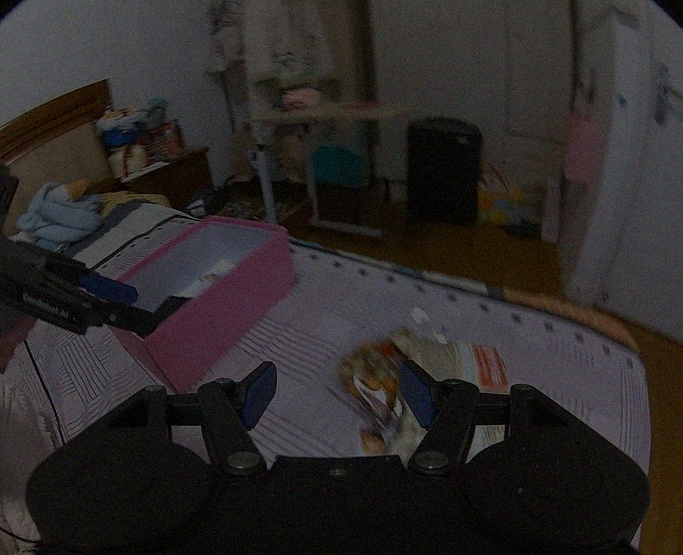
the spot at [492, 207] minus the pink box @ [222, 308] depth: 1093 millimeters
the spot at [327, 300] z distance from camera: 518 millimeters
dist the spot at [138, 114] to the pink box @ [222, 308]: 1364 millimeters
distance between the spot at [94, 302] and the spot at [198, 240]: 435 millimeters
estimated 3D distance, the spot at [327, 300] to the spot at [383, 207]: 1368 millimeters
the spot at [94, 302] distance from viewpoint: 167 millimeters
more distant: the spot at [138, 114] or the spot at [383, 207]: The spot at [383, 207]
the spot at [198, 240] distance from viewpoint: 572 millimeters
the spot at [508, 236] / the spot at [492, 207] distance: 177 millimeters
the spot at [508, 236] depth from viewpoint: 1461 millimeters
